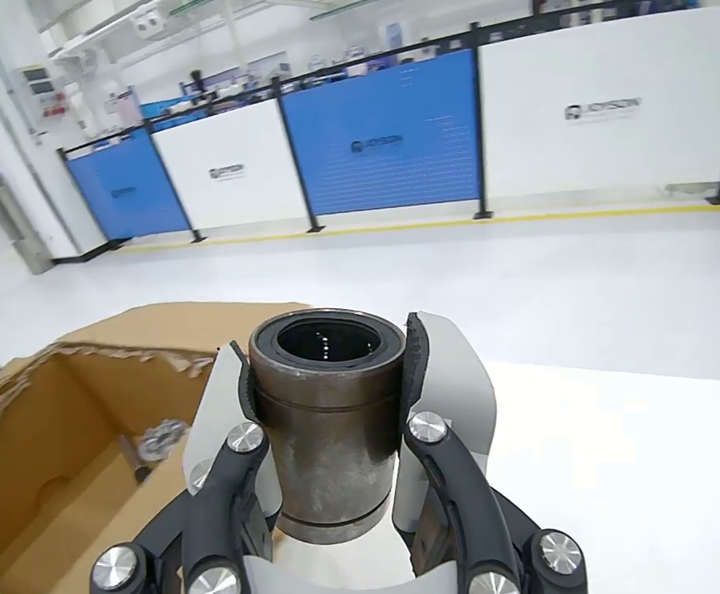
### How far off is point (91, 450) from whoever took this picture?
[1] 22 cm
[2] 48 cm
[2]

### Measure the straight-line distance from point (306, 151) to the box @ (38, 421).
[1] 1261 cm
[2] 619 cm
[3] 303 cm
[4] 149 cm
[3]

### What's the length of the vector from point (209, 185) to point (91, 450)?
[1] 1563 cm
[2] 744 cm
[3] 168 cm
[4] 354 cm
[4]

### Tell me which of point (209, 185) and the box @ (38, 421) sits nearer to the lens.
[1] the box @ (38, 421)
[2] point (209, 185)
[1]

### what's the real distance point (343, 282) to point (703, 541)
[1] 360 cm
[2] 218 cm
[2]

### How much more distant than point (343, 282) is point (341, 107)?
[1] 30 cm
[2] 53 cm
[2]

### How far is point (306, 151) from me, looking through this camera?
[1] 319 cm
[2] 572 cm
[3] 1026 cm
[1]

